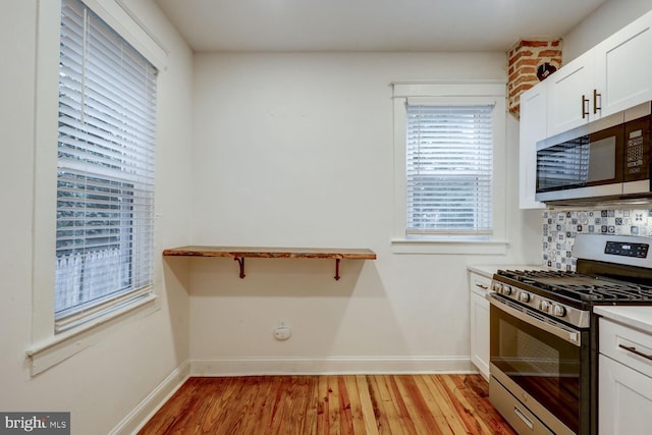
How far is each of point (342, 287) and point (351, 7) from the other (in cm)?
203

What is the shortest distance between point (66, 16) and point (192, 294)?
1957mm

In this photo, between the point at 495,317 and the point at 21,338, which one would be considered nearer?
the point at 21,338

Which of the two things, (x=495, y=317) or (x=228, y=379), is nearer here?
(x=495, y=317)

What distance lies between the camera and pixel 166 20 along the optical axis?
2.22 m

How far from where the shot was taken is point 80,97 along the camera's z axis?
4.78ft

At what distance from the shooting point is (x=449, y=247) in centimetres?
263

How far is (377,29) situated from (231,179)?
1598mm

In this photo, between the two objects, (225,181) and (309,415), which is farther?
(225,181)

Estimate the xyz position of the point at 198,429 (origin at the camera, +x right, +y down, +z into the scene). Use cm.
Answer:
(-76, 126, 191)

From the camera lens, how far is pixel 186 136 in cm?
255

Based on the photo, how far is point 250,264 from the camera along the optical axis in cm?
263

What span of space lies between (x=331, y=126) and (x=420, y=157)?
77 cm

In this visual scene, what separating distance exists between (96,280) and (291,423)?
1386 mm

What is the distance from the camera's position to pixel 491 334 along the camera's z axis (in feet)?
6.97

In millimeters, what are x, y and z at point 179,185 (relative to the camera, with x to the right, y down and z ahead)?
(-1114, -241, 2443)

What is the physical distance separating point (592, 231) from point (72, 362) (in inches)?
119

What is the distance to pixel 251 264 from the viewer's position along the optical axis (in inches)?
104

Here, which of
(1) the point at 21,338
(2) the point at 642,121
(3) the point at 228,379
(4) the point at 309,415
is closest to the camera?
(1) the point at 21,338

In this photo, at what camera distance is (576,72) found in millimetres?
1909

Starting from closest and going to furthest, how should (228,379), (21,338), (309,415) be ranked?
1. (21,338)
2. (309,415)
3. (228,379)

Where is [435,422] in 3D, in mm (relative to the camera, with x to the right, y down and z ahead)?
(680, 1271, 1990)

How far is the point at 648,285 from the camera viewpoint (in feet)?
5.55
